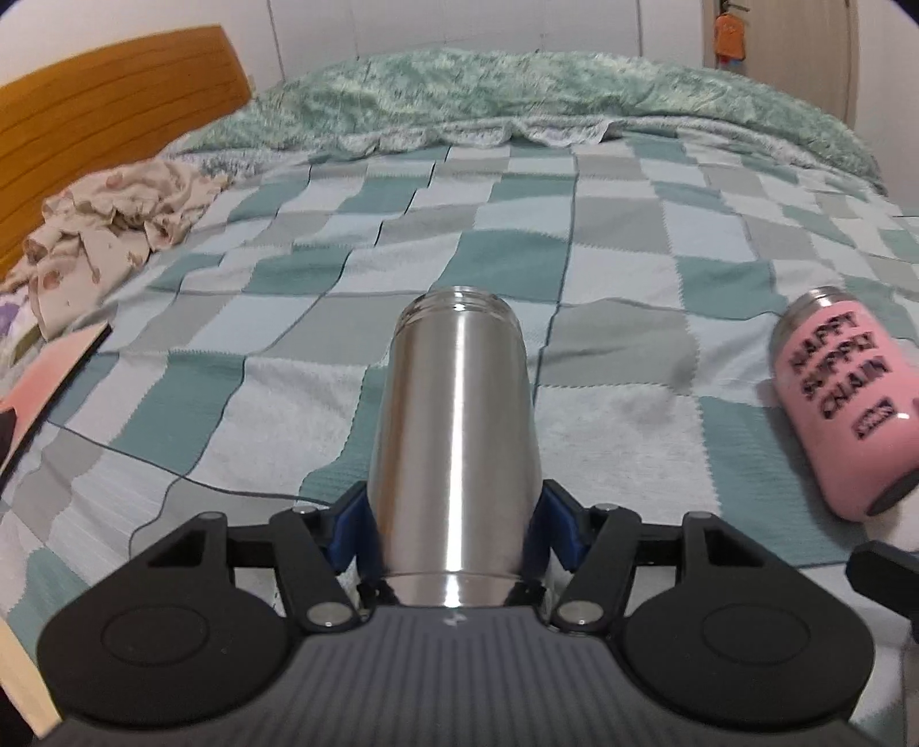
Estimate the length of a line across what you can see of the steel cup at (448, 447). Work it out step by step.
Real size: about 5.4 cm
Endpoints: (375, 436), (540, 463)
Apparent size = sqrt((540 - 375)^2 + (463 - 436)^2) = 167 px
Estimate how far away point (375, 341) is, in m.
0.287
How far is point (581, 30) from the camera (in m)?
1.290
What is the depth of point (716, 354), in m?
0.236
